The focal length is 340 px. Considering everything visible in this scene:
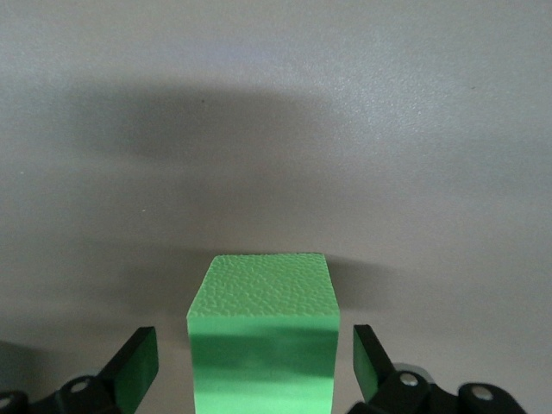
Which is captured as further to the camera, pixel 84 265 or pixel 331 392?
pixel 84 265

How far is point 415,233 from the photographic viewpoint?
181 millimetres

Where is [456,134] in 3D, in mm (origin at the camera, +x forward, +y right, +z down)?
(166, 89, -37)

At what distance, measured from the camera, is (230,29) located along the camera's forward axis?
0.504 feet

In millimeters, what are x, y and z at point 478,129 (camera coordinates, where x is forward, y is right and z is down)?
(165, 100, -39)

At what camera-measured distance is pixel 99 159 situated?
172 millimetres

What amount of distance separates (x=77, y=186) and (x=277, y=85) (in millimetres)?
118

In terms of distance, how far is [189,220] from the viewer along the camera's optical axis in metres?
0.181

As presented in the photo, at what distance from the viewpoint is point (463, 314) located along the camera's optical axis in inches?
7.69

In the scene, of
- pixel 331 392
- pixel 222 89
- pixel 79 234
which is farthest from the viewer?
pixel 79 234

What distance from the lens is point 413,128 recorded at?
166 millimetres

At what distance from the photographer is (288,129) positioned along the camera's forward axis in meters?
0.167

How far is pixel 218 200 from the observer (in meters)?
0.178

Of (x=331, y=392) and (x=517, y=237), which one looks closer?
(x=331, y=392)

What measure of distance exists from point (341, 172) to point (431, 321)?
10.7 cm

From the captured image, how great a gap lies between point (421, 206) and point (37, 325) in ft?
0.775

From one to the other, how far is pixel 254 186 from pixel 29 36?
0.417 ft

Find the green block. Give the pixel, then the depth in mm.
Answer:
(261,339), 130 mm
